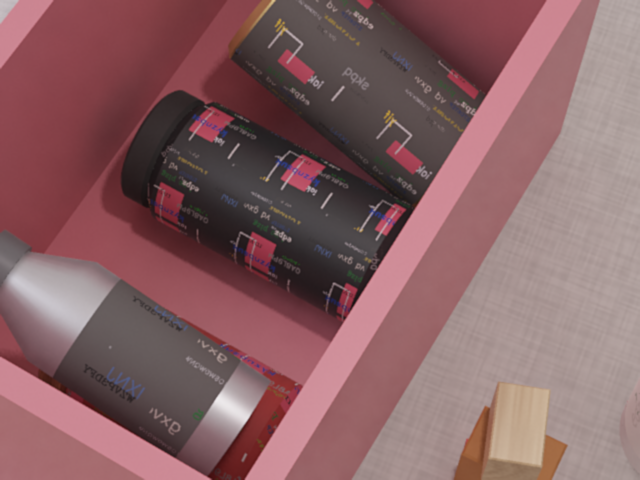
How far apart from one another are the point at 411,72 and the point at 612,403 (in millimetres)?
185

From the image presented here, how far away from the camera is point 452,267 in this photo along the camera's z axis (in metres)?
0.75

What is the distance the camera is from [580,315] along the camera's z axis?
834mm

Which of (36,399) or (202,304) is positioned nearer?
(36,399)

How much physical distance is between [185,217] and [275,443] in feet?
0.66

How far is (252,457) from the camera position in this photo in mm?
737

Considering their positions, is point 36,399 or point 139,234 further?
point 139,234

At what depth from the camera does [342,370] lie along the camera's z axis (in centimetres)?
63.9

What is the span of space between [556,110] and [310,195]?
0.421 feet

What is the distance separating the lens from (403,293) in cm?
66.2

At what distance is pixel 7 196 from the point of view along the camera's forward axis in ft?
2.50

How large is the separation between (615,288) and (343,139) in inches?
6.10

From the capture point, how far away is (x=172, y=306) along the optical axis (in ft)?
2.72

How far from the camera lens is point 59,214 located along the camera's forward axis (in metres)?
0.83

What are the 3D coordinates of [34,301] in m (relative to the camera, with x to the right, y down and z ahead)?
(-0.116, 0.025, 0.691)

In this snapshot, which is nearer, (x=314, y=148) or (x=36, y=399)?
(x=36, y=399)

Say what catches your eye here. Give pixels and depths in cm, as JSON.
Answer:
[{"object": "block", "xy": [516, 432], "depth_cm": 69.4}, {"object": "can", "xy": [361, 85], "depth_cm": 79.5}]

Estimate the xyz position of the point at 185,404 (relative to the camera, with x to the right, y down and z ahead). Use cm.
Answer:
(-5.4, 6.6, 68.8)
